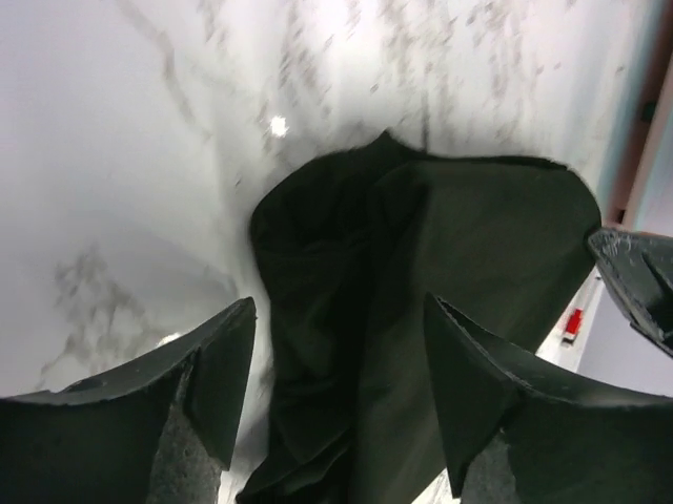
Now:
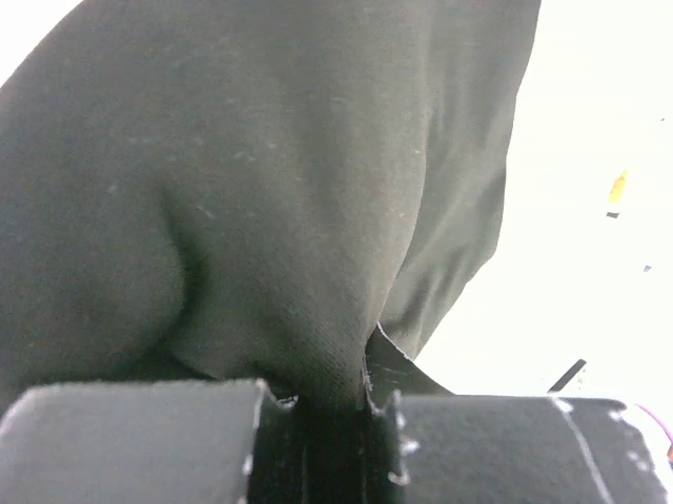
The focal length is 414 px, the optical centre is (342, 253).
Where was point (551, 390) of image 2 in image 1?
on the gripper
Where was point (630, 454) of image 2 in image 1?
on the gripper
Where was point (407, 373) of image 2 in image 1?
on the gripper
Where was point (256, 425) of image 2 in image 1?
on the gripper
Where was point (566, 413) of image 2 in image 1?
on the gripper
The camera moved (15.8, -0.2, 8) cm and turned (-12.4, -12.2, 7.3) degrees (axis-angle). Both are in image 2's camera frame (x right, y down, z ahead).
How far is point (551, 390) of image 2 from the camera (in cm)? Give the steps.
Match in image 1: it moves with the camera, so can't triangulate
Depth by eye ≈ 3.3 cm
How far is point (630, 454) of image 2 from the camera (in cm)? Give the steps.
Match in image 1: it moves with the camera, so can't triangulate
Depth by eye ≈ 3.0 cm
